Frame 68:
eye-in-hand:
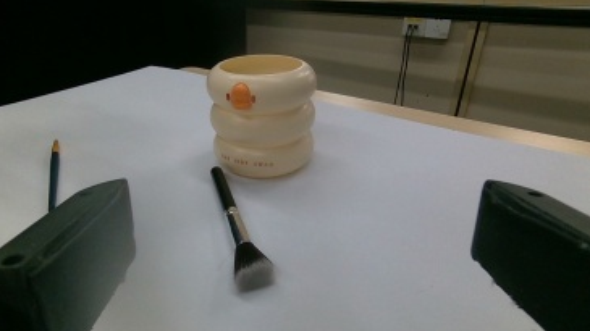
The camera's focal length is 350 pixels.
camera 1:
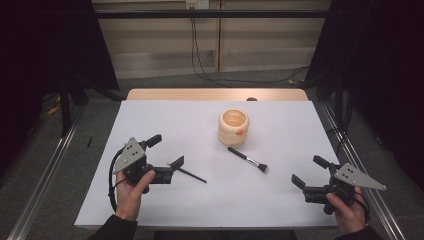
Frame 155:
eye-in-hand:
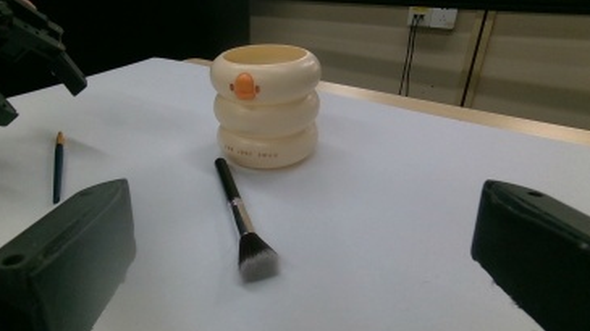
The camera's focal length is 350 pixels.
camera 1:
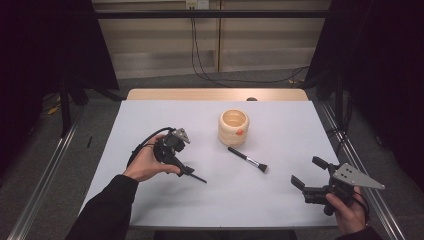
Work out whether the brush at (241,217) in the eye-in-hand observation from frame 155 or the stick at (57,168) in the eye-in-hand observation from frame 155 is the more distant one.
The stick.
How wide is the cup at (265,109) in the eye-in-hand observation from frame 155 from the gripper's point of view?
97 millimetres.
